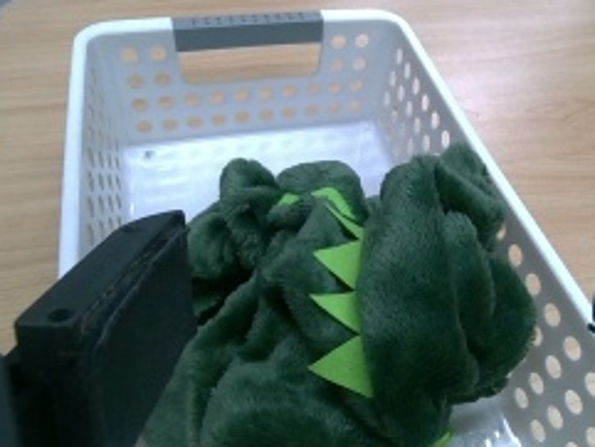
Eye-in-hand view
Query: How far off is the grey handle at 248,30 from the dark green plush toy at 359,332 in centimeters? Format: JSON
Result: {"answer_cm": 18.8}
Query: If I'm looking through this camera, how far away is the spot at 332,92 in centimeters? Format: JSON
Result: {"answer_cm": 32.3}
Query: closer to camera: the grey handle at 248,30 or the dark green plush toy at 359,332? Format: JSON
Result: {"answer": "dark green plush toy"}
